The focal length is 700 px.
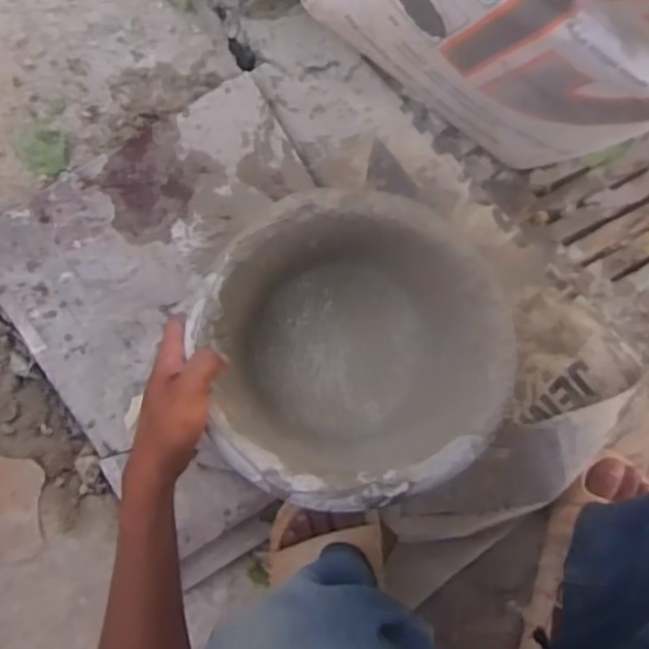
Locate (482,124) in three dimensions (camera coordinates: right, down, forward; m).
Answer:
(0.159, -0.202, 0.700)

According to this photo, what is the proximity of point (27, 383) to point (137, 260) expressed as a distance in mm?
171

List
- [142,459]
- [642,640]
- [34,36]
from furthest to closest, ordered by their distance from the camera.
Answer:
1. [34,36]
2. [142,459]
3. [642,640]

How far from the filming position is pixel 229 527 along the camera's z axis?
27.33 inches

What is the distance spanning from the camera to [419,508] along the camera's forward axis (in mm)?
711

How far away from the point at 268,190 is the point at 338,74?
144 mm

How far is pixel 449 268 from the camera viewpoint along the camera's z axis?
57.1 cm

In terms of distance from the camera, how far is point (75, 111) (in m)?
0.690

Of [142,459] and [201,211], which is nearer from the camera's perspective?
[142,459]

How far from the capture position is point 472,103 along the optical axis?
665 mm

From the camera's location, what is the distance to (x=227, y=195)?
705mm

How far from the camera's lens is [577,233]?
0.778 m

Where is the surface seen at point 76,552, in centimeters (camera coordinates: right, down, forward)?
(-24.9, 22.9, 69.8)

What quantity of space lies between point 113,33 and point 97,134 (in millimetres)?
100

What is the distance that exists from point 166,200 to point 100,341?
0.155m

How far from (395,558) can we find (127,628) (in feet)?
0.989

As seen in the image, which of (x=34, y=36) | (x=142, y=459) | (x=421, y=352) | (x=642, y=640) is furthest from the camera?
(x=34, y=36)

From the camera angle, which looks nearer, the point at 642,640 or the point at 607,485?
the point at 642,640

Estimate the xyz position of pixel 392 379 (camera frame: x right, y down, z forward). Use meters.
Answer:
(0.062, 0.050, 0.633)

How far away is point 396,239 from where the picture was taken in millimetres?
582

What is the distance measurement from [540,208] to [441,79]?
0.209m

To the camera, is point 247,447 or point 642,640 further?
point 247,447

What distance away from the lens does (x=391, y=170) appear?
0.749 meters
